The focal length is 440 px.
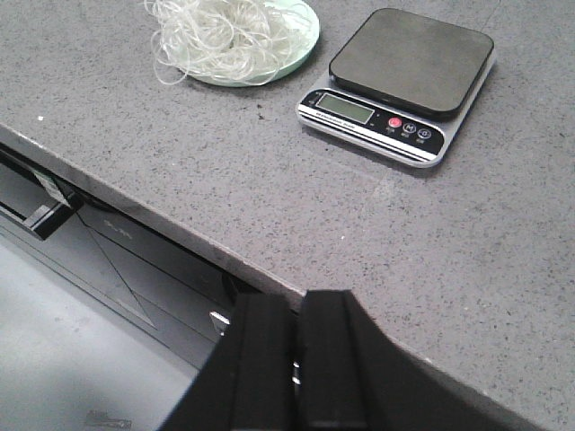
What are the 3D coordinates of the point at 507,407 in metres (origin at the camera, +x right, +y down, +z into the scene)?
(0.144, 0.131, 0.289)

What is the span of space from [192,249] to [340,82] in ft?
0.713

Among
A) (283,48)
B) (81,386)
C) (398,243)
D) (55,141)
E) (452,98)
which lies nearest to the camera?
(398,243)

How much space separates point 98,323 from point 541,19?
1238 mm

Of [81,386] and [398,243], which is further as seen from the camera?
[81,386]

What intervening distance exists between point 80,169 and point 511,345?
1.285 ft

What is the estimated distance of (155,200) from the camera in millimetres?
397

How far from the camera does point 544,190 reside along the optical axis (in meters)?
0.392

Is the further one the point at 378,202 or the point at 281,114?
the point at 281,114

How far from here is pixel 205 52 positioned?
0.456 m

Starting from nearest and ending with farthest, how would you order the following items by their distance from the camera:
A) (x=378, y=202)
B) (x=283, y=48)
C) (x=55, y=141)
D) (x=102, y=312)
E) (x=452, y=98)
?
1. (x=378, y=202)
2. (x=452, y=98)
3. (x=55, y=141)
4. (x=283, y=48)
5. (x=102, y=312)

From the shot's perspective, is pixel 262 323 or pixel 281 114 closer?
pixel 262 323

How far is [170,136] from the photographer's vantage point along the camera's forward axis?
0.445m

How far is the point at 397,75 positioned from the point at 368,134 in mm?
75

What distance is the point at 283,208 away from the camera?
38.8 centimetres

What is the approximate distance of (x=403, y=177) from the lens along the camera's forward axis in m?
0.405

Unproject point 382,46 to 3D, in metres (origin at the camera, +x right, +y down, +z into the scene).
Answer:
(0.102, -0.166, 0.464)

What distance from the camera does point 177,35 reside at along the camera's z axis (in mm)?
454

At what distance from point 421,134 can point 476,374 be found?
20.8 centimetres

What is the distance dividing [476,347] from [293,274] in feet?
0.460

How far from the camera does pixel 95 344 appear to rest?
1.224 metres

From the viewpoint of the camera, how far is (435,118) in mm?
413

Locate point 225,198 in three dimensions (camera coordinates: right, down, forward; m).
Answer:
(-0.053, -0.005, 0.396)
